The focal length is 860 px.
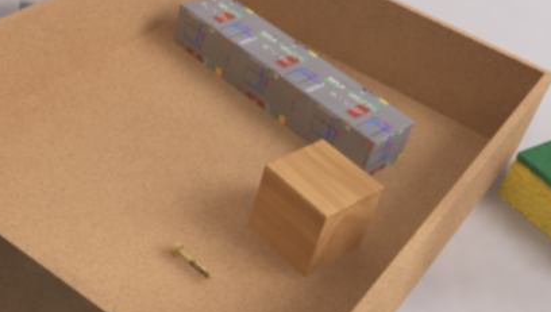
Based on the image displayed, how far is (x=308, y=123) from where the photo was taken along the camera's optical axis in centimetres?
63.2

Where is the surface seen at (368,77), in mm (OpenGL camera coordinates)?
(77, 66, -729)

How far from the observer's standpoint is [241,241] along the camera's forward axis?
544 millimetres

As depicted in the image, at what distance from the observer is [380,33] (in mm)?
706

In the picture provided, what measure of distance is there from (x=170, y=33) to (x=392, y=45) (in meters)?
0.183

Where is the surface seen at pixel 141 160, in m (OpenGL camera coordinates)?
(-0.091, -0.003, -0.582)

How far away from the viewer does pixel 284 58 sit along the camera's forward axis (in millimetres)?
653

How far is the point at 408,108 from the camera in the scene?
706 millimetres

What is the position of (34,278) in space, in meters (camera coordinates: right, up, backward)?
(-0.115, -0.059, -0.406)

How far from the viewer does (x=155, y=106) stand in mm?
633

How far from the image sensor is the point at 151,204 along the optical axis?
0.551 meters

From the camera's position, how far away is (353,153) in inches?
24.09

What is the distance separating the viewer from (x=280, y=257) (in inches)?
21.30
